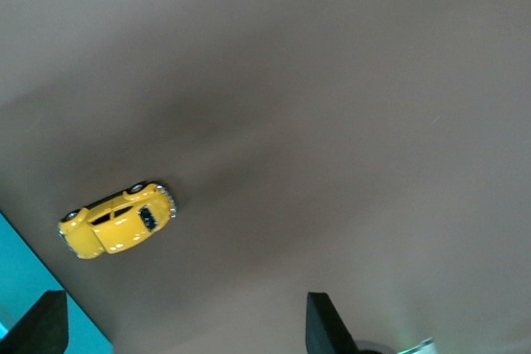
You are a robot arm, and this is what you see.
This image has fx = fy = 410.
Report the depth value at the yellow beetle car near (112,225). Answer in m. about 0.361 m
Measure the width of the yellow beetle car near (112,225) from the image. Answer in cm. about 5.2 cm
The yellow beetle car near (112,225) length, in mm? about 107 mm
